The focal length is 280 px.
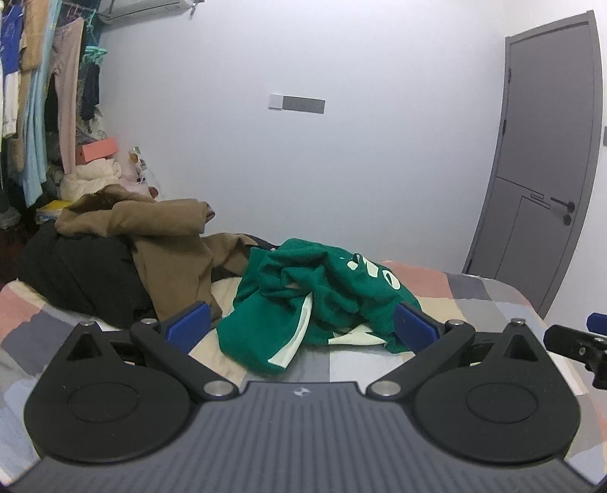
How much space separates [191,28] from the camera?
141.5cm

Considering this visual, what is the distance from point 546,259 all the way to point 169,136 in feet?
8.21

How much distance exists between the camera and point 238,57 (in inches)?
60.25

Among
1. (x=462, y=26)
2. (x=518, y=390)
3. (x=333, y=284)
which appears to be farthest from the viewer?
(x=462, y=26)

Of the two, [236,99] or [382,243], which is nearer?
[236,99]

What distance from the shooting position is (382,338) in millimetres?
603

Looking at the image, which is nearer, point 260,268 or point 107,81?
point 260,268

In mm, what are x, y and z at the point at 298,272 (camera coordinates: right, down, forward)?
(-15, 60, 613)

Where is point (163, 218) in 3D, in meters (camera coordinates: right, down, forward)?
(-0.352, -0.064, 0.639)

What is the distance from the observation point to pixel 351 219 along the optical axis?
77.20 inches

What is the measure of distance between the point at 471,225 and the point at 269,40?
195.8 cm

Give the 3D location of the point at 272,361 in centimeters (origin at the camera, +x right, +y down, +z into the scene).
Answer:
(-6.0, 22.1, 49.8)

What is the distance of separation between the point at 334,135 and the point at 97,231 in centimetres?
151.0

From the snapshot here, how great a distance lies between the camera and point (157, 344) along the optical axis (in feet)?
0.26

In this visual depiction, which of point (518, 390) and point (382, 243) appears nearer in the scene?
point (518, 390)

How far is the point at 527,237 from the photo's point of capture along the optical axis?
1276 millimetres

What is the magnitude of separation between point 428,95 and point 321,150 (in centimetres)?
83.2

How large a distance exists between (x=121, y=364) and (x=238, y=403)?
0.04m

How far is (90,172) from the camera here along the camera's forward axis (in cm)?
139.3

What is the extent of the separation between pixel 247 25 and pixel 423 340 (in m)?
2.03

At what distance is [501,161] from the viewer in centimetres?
157.8

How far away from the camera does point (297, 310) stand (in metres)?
0.59

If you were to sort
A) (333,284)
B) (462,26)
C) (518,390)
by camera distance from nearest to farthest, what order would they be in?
(518,390) → (333,284) → (462,26)
